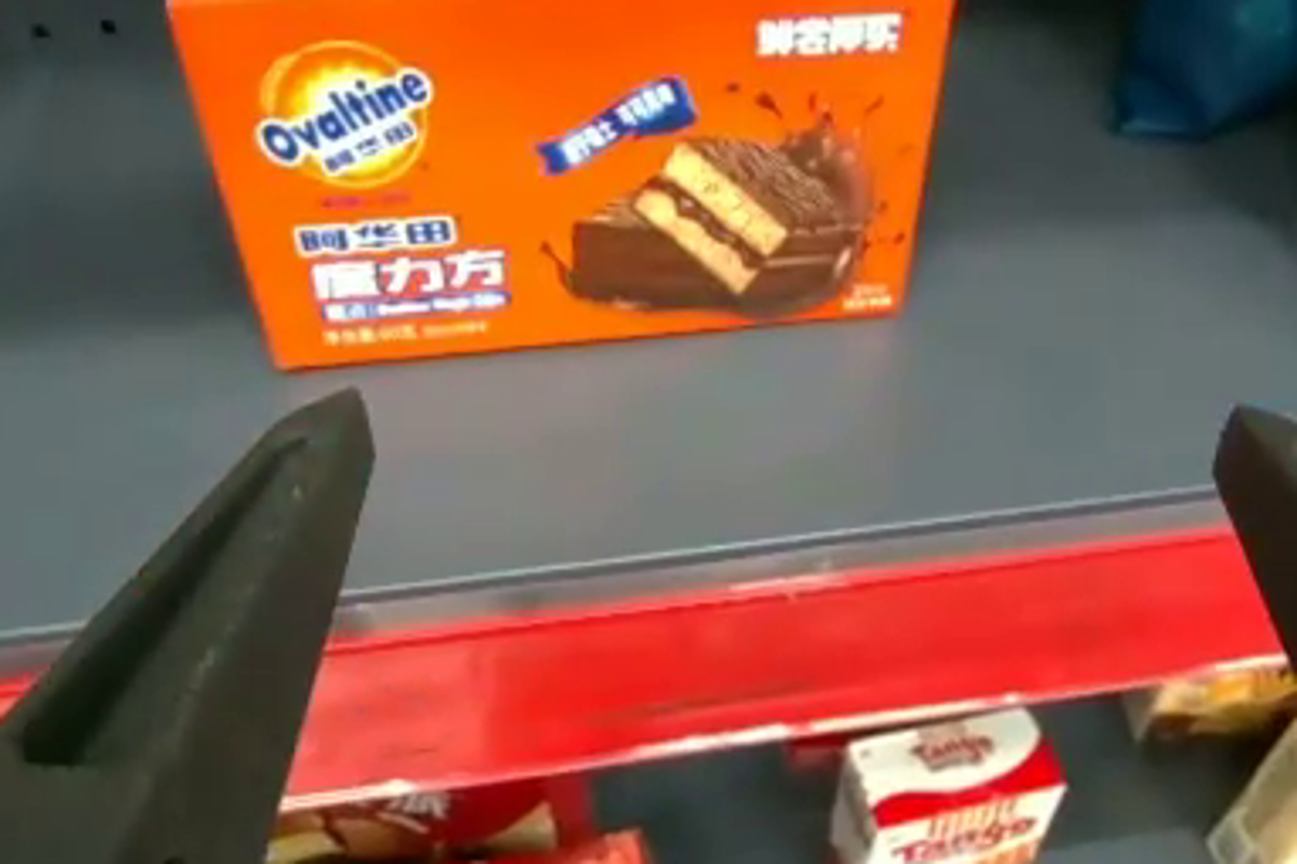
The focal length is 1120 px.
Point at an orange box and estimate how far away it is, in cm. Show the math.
Position in the image: (567, 127)
Endpoints: (211, 152), (932, 118)
Apparent size = √((932 − 211)² + (152 − 118)²) = 722 px
Physical size ≈ 17.9 cm
Distance = focal length × physical size ÷ apparent size = 1120 × 17.9 ÷ 722 = 27.8 cm
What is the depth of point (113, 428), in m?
0.291
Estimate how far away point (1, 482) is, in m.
0.276
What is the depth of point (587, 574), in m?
0.257
